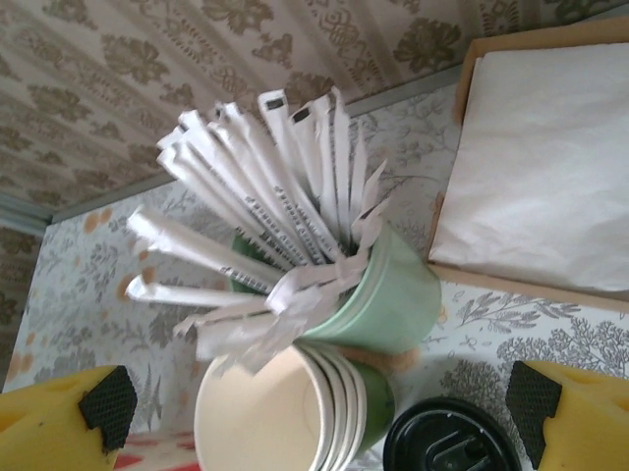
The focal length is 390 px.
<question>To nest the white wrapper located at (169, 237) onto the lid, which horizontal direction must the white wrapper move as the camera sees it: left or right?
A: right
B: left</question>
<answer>A</answer>
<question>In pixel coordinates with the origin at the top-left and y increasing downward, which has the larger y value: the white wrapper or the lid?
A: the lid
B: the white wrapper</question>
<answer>A</answer>
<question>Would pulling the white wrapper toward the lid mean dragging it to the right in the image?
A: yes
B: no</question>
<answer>A</answer>
